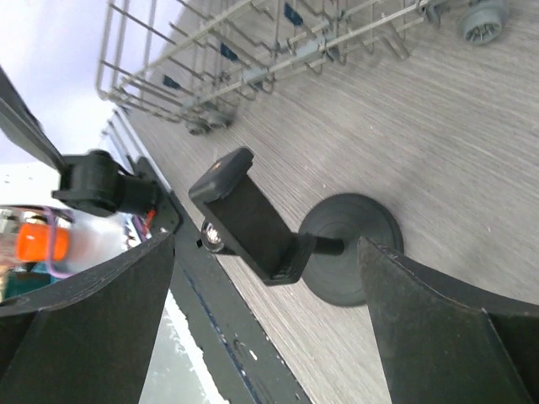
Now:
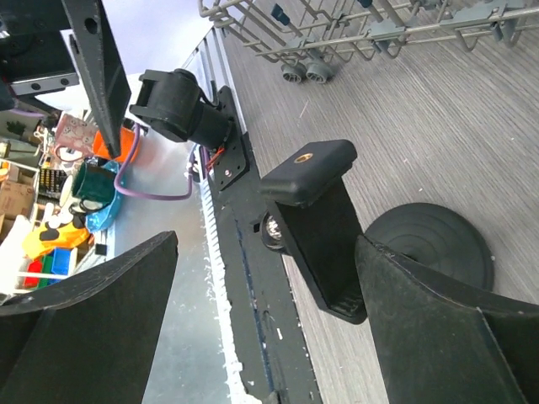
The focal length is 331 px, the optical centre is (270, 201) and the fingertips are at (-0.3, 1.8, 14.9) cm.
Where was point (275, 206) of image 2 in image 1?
[205, 206]
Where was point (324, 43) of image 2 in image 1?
[213, 96]
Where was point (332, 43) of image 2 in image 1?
[220, 94]
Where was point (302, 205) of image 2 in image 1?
[222, 196]
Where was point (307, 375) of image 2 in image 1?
[289, 380]
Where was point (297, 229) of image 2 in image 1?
[225, 220]
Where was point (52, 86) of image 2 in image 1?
out of view
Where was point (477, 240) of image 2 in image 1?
[380, 209]
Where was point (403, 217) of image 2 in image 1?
[321, 212]
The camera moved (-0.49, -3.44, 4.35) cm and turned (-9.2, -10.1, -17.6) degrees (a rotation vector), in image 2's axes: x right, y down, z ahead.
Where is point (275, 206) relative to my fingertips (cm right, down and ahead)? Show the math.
In image 1: (205, 206)
Lens distortion: small
With the camera's turn undone = (205, 206) rotated by (9.2, 10.1, 17.6) degrees = (273, 143)
Shift in y = 143 - 206 = -63 px
Pixels from centre = 143 - 201 = -58 px
Depth = (focal length · move down - pixels from centre · move ahead) / shift = (331 · (-3.44) - (-58) · 4.35) / (-63) = (-1138.64 - (-252.3)) / (-63) = -886.34 / (-63) = 14.1 cm
Right of the camera = (x - centre x) · depth / focal length = (275 - 270) · 14.1 / 331 = 0.2 cm
Down from the camera = (y - centre y) · depth / focal length = (206 - 201) · 14.1 / 331 = 0.2 cm
Offset = (right, down, depth) - fingertips = (0.2, 0.2, 14.1) - (-0.3, 1.8, 14.9) = (0.5, -1.6, -0.8) cm
Between the fingers? maybe
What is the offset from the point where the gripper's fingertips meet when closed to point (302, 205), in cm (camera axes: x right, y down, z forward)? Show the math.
In image 1: (222, 196)
Lens distortion: small
With the camera's turn undone = (222, 196) rotated by (9.2, 10.1, 17.6) degrees = (292, 138)
Shift in y = 138 - 205 = -67 px
Pixels from centre = 138 - 201 = -63 px
Depth = (focal length · move down - pixels from centre · move ahead) / shift = (331 · (-3.44) - (-63) · 4.35) / (-67) = (-1138.64 - (-274.05)) / (-67) = -864.59 / (-67) = 12.9 cm
Right of the camera = (x - centre x) · depth / focal length = (302 - 270) · 12.9 / 331 = 1.2 cm
Down from the camera = (y - centre y) · depth / focal length = (205 - 201) · 12.9 / 331 = 0.2 cm
Offset = (right, down, depth) - fingertips = (1.2, 0.2, 12.9) - (-0.3, 1.8, 14.9) = (1.5, -1.6, -2.0) cm
Between the fingers? no
